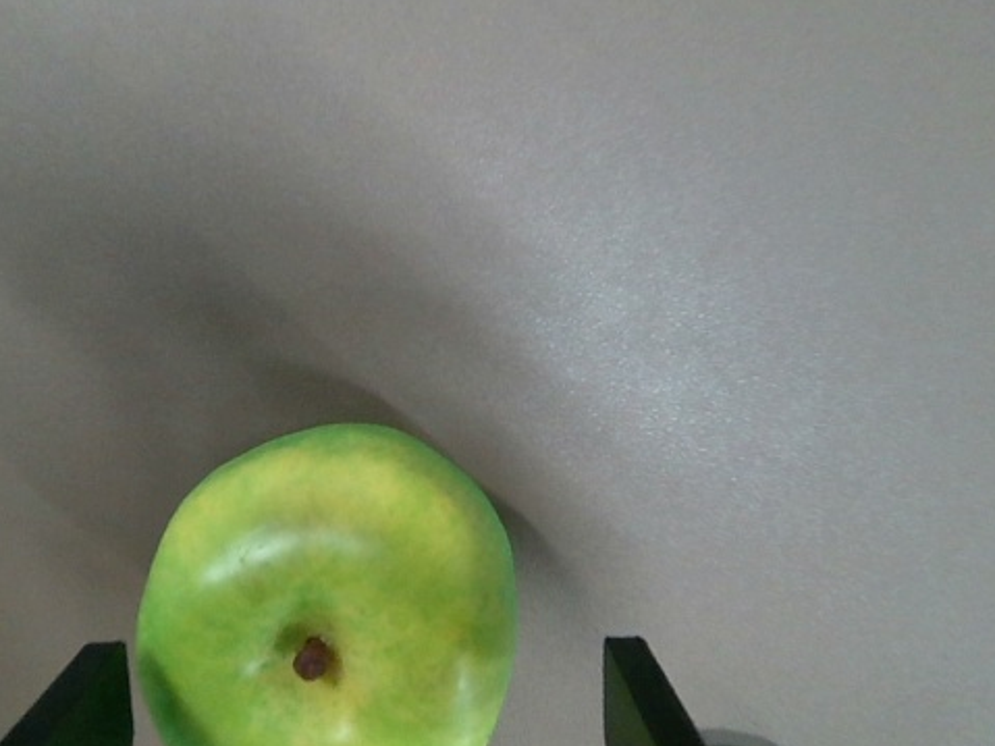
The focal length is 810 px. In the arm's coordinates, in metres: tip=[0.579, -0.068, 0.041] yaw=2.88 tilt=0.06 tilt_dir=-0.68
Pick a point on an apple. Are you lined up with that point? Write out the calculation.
Apple: pixel (327, 624)
Spot straight below the gripper: (367, 653)
Gap right in the image ~ -0.005 m
Gap up in the image ~ 0.014 m
Image right, in the arm's axes = (cos(yaw), sin(yaw)) = (cos(2.88), sin(2.88)) = (-0.966, 0.259)
Image up, in the arm's axes = (-sin(yaw), cos(yaw)) = (-0.259, -0.966)
Move = gap right * image right + gap up * image up = -0.005 * (-0.966, 0.259) + 0.014 * (-0.259, -0.966) = (0.001, -0.015) m
New position = tip + move = (0.579, -0.068) + (0.001, -0.015) = (0.580, -0.083) m
Length of the move = sqrt(0.001**2 + (-0.015)**2) = 0.015 m
Lined up (within 0.02 m)? 0.015 < 0.02, so yes
